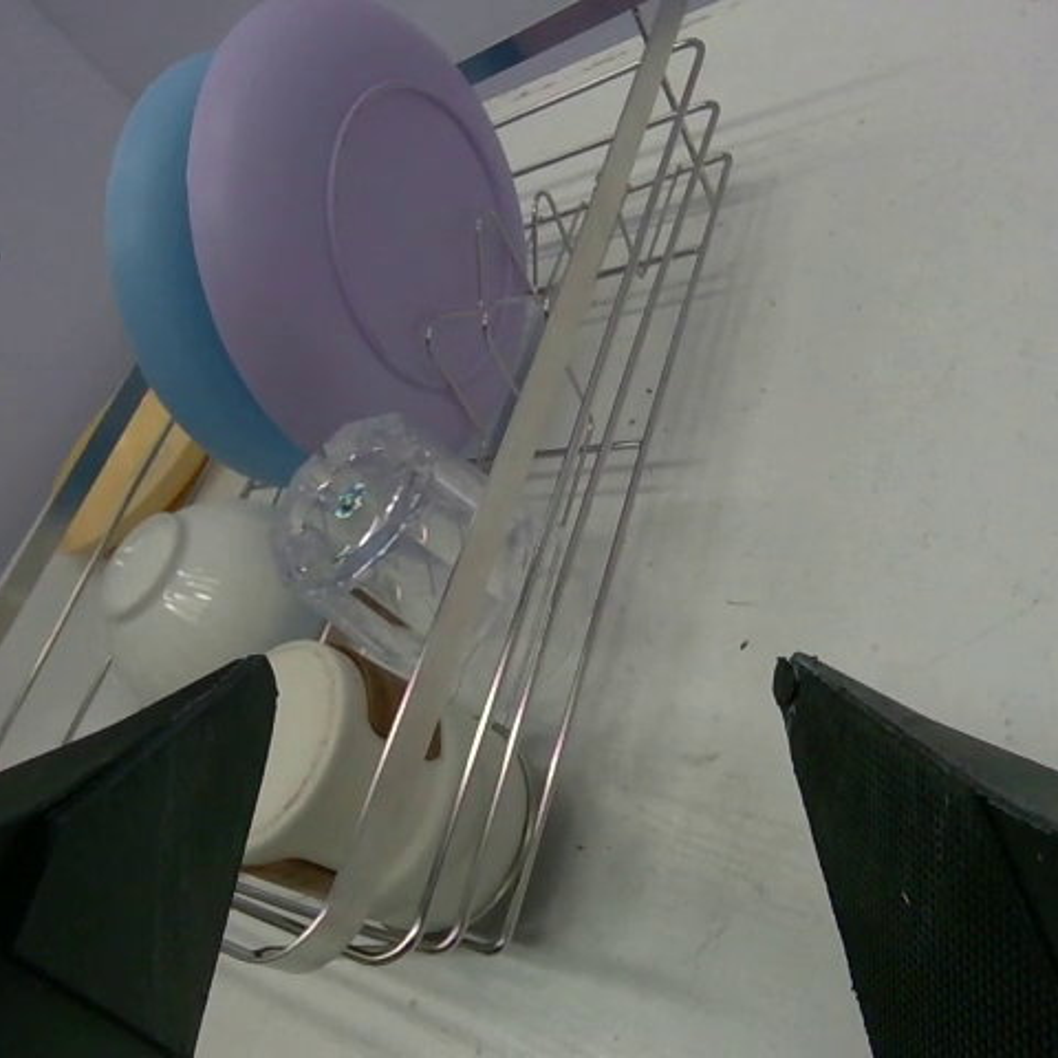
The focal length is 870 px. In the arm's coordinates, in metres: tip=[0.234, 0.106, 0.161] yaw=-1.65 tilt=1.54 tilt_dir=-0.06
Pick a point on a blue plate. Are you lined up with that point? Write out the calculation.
Blue plate: pixel (186, 364)
Going straight down, the gripper lands at: (829, 872)
Error right in the picture ≈ -0.163 m
Error up in the picture ≈ 0.182 m
Picture right, in the arm's axes = (cos(yaw), sin(yaw)) = (cos(-1.65), sin(-1.65)) = (-0.079, -0.997)
Picture up, in the arm's axes = (-sin(yaw), cos(yaw)) = (0.997, -0.079)
Move = error right * picture right + error up * picture up = -0.163 * (-0.079, -0.997) + 0.182 * (0.997, -0.079) = (0.194, 0.148) m
Target = tip + move = (0.234, 0.106) + (0.194, 0.148) = (0.428, 0.254) m
Length of the move = sqrt(0.194^2 + 0.148^2) = 0.244 m
Lined up (within 0.02 m)? 0.244 >= 0.02, so no
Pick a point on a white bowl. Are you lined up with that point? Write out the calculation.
White bowl: pixel (195, 596)
Going straight down, the gripper lands at: (829, 872)
Error right in the picture ≈ -0.221 m
Error up in the picture ≈ 0.132 m
Picture right, in the arm's axes = (cos(yaw), sin(yaw)) = (cos(-1.65), sin(-1.65)) = (-0.079, -0.997)
Picture up, in the arm's axes = (-sin(yaw), cos(yaw)) = (0.997, -0.079)
Move = error right * picture right + error up * picture up = -0.221 * (-0.079, -0.997) + 0.132 * (0.997, -0.079) = (0.149, 0.210) m
Target = tip + move = (0.234, 0.106) + (0.149, 0.210) = (0.383, 0.316) m
Length of the move = sqrt(0.149^2 + 0.210^2) = 0.257 m
Lined up (within 0.02 m)? 0.257 >= 0.02, so no
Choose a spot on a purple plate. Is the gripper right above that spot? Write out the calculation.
Purple plate: pixel (347, 164)
Going straight down, the gripper lands at: (829, 872)
Error right in the picture ≈ -0.075 m
Error up in the picture ≈ 0.224 m
Picture right, in the arm's axes = (cos(yaw), sin(yaw)) = (cos(-1.65), sin(-1.65)) = (-0.079, -0.997)
Picture up, in the arm's axes = (-sin(yaw), cos(yaw)) = (0.997, -0.079)
Move = error right * picture right + error up * picture up = -0.075 * (-0.079, -0.997) + 0.224 * (0.997, -0.079) = (0.229, 0.057) m
Target = tip + move = (0.234, 0.106) + (0.229, 0.057) = (0.463, 0.163) m
Length of the move = sqrt(0.229^2 + 0.057^2) = 0.236 m
Lined up (within 0.02 m)? 0.236 >= 0.02, so no
